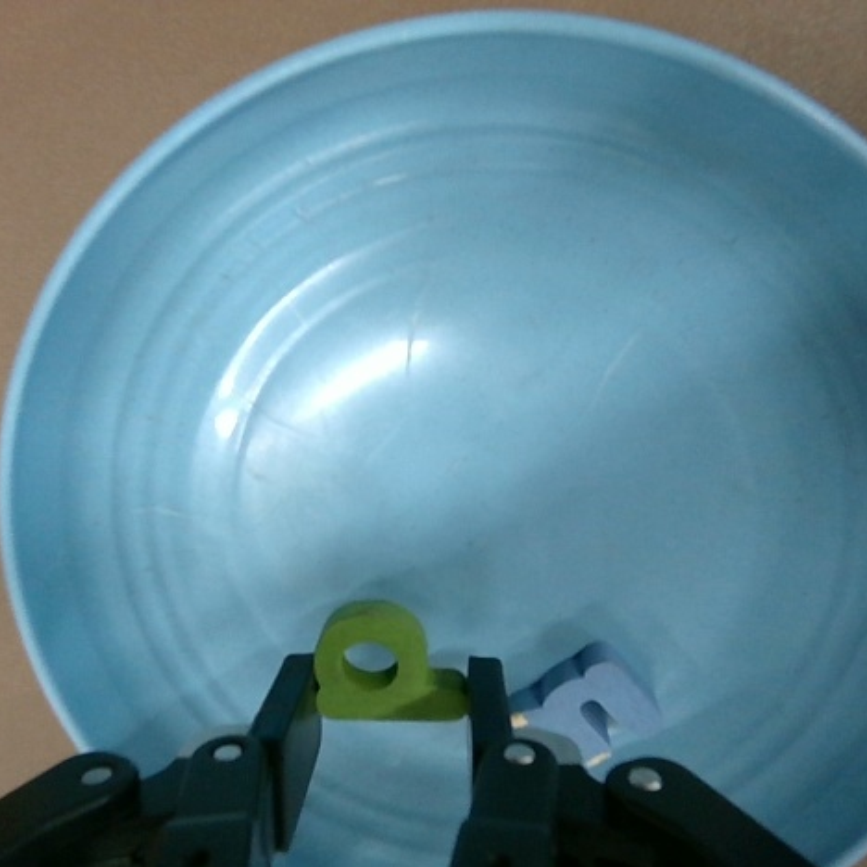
[request] Is the pale blue letter at [593, 703] situated farther than 3.1 centimetres from the tips of the gripper's fingers, straight-line?
[reply] yes
[request] Given that the pale blue letter at [593, 703] won't move, must the yellow-green letter at [376, 667] go left or right to reach it?
[reply] right
